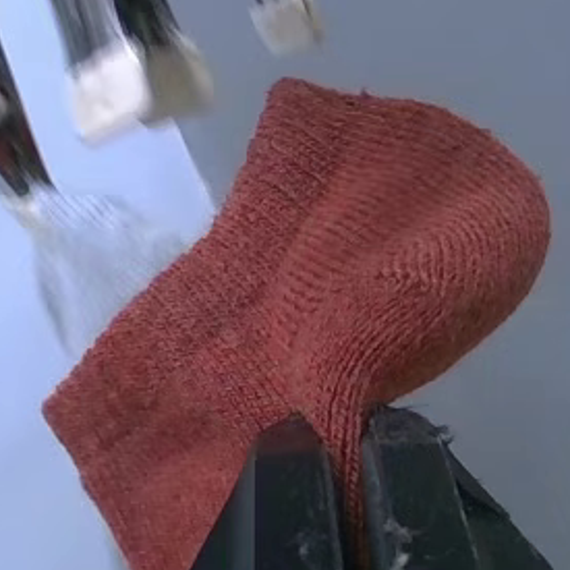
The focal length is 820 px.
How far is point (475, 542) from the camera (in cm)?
7.3
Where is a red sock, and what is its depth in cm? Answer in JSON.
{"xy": [378, 233], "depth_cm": 11.4}
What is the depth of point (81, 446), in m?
0.140
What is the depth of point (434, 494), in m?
0.077
